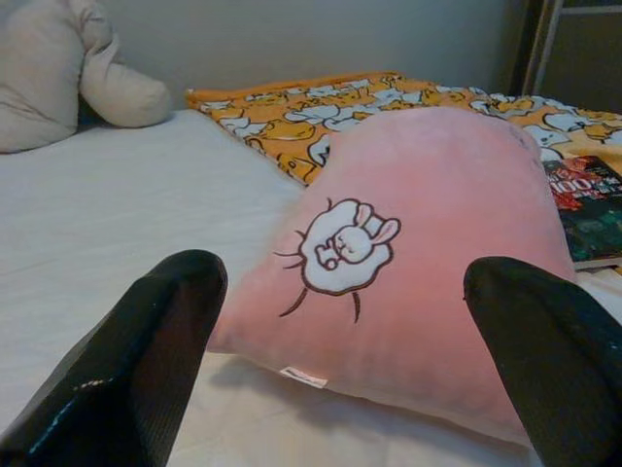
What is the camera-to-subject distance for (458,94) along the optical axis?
1.111 meters

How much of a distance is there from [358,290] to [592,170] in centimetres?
46.0

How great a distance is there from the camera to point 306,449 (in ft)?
0.883

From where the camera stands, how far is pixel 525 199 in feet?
0.959

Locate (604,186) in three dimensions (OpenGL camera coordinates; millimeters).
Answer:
(365, 61, -506)

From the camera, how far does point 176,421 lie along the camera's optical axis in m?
0.076

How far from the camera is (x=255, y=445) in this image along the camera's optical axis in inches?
10.68

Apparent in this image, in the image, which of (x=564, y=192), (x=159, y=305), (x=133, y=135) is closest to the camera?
(x=159, y=305)

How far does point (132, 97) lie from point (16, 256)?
0.557m

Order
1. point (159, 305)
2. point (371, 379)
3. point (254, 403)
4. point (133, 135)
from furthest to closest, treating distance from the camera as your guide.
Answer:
point (133, 135) > point (254, 403) > point (371, 379) > point (159, 305)

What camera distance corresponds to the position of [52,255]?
491 millimetres

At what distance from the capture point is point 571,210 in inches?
18.98

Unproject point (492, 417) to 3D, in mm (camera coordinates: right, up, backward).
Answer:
(103, -106, -232)

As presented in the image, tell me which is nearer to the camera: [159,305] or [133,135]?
[159,305]

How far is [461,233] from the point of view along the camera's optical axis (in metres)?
0.263

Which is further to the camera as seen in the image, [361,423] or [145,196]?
[145,196]

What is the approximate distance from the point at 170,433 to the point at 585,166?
2.055 ft

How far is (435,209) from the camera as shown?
279 mm

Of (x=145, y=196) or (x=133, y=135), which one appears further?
(x=133, y=135)

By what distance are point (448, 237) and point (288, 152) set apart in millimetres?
538

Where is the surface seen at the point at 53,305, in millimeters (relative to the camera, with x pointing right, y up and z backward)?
(-266, -73, -406)

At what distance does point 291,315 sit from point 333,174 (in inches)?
5.88

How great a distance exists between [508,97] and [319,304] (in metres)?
1.010
